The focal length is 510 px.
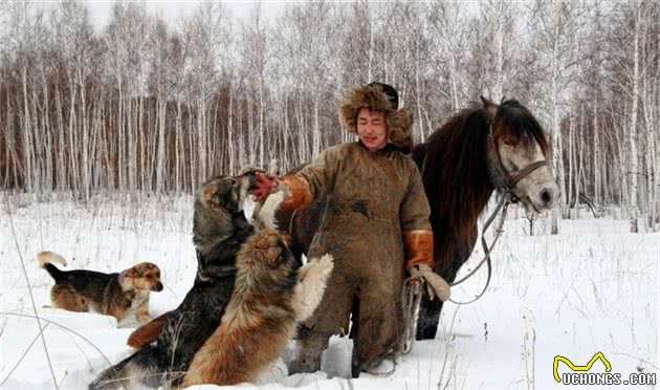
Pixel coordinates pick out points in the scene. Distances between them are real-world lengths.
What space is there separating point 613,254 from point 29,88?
25476mm

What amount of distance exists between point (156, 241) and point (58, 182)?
14.7 m

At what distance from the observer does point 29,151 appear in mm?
22484

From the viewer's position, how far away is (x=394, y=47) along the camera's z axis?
20953 mm

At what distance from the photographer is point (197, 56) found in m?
24.8

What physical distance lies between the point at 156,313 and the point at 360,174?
3.71m

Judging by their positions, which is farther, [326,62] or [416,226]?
[326,62]

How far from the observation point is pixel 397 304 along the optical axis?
327 centimetres

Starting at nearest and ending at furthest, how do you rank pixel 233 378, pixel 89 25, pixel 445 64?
pixel 233 378, pixel 445 64, pixel 89 25

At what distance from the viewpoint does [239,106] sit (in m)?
28.9

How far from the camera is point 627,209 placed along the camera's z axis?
26.0m

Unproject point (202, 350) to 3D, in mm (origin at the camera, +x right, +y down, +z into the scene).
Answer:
(-745, 910, 2977)

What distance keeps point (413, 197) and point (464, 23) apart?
60.6 feet

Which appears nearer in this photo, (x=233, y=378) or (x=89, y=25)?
(x=233, y=378)

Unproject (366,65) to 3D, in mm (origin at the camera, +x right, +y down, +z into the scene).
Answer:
(1472, -5268, 20719)

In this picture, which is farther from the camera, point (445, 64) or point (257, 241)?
point (445, 64)

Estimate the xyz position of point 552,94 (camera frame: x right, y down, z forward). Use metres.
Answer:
(7.89, -3.55, 18.03)

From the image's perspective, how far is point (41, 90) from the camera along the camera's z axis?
2556cm

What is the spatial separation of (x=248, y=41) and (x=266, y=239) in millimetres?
24346

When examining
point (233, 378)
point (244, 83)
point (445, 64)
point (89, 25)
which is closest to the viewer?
point (233, 378)

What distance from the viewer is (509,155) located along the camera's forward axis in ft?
11.6

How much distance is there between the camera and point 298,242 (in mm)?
4367

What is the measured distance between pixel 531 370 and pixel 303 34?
22.9 meters
